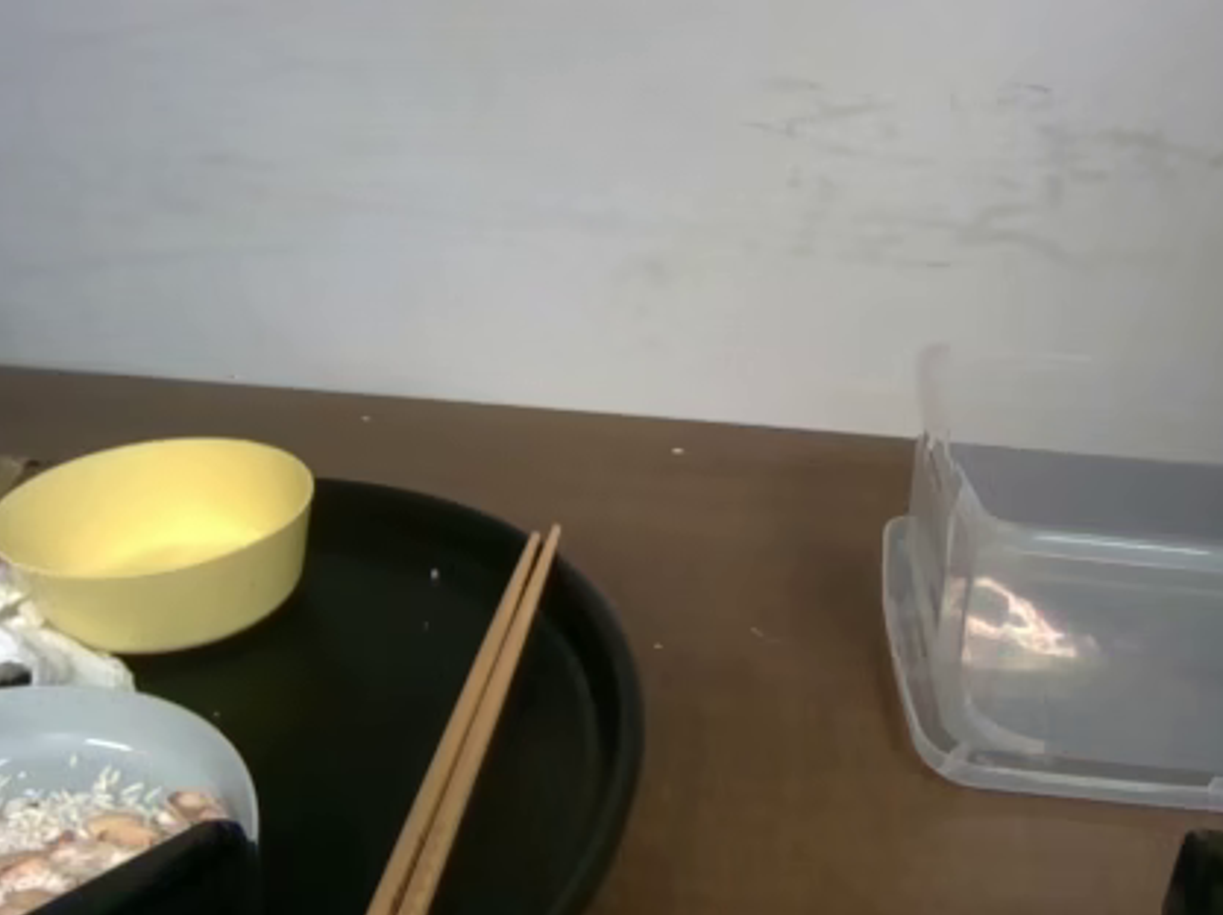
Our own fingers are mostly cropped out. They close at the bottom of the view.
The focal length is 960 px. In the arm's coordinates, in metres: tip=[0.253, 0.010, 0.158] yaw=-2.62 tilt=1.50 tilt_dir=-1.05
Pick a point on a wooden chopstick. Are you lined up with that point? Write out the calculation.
Wooden chopstick: pixel (412, 910)
Going straight down, the gripper lands: below the image
Error right in the image: about -0.079 m
Error up in the image: about 0.119 m
Image right, in the arm's axes = (cos(yaw), sin(yaw)) = (cos(-2.62), sin(-2.62)) = (-0.867, -0.498)
Image up, in the arm's axes = (-sin(yaw), cos(yaw)) = (0.498, -0.867)
Move = error right * image right + error up * image up = -0.079 * (-0.867, -0.498) + 0.119 * (0.498, -0.867) = (0.128, -0.064) m
Target = tip + move = (0.253, 0.010) + (0.128, -0.064) = (0.381, -0.054) m
Length of the move = sqrt(0.128^2 + (-0.064)^2) = 0.143 m
Lined up (within 0.02 m)? 0.143 >= 0.02, so no
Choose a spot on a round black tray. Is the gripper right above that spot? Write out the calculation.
Round black tray: pixel (327, 687)
Going straight down, the gripper lands: below the image
Error right in the image: about -0.143 m
Error up in the image: about 0.229 m
Image right, in the arm's axes = (cos(yaw), sin(yaw)) = (cos(-2.62), sin(-2.62)) = (-0.867, -0.498)
Image up, in the arm's axes = (-sin(yaw), cos(yaw)) = (0.498, -0.867)
Move = error right * image right + error up * image up = -0.143 * (-0.867, -0.498) + 0.229 * (0.498, -0.867) = (0.238, -0.127) m
Target = tip + move = (0.253, 0.010) + (0.238, -0.127) = (0.491, -0.117) m
Length of the move = sqrt(0.238^2 + (-0.127)^2) = 0.270 m
Lined up (within 0.02 m)? 0.270 >= 0.02, so no
